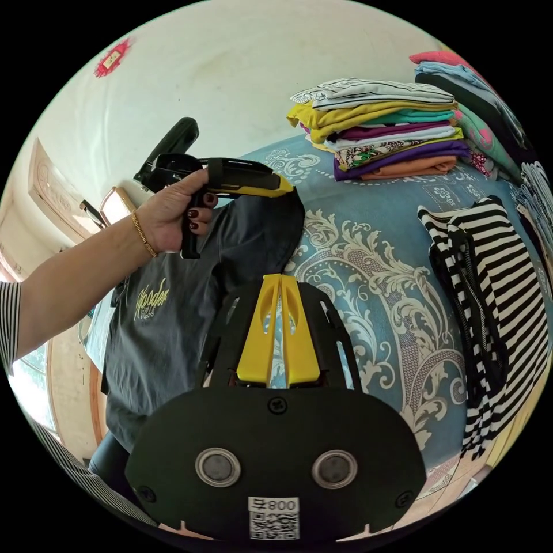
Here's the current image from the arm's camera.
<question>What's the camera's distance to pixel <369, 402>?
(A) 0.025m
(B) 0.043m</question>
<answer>B</answer>
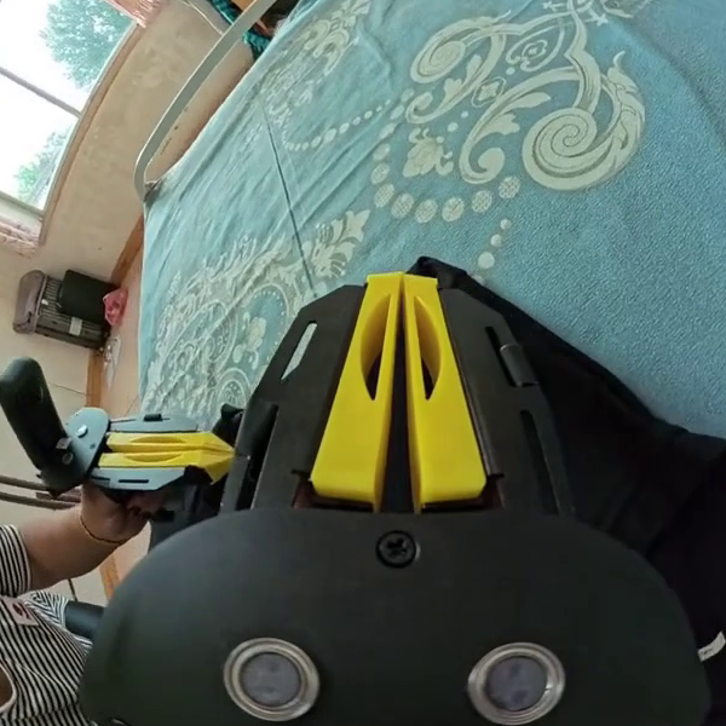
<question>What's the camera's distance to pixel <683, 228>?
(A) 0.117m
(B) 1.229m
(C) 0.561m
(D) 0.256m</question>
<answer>A</answer>
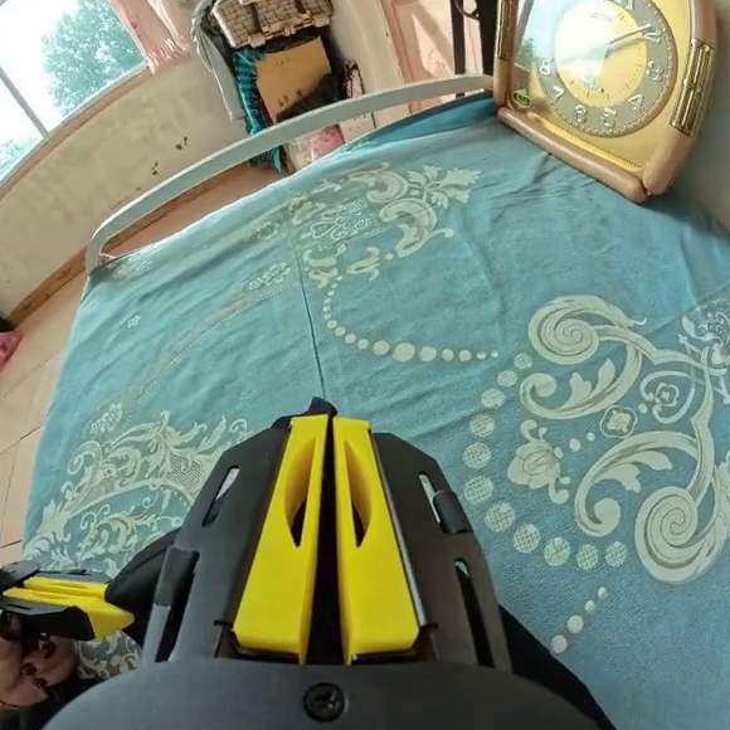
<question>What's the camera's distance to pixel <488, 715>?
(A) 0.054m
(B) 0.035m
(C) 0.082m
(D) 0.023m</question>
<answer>B</answer>
